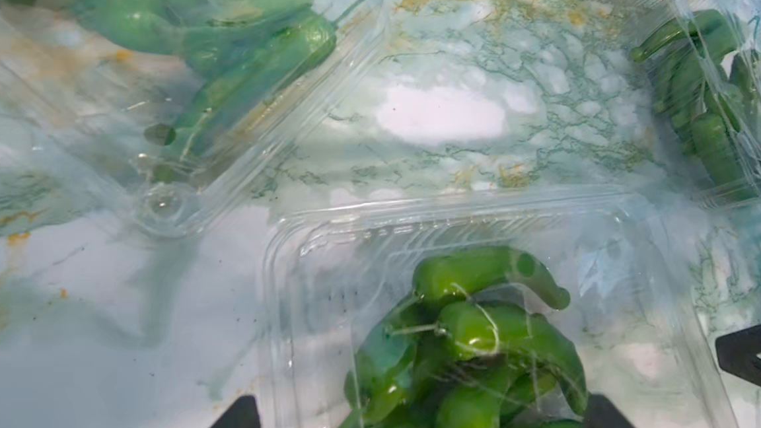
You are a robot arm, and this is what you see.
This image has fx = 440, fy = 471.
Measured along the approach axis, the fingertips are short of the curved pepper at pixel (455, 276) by 88mm.
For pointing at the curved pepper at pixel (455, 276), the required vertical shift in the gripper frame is down.
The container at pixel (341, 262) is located 117mm from the end effector's fingertips.
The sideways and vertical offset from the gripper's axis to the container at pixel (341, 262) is 33mm to the left and 42mm down.
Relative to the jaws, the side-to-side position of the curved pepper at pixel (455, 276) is 18mm to the right.
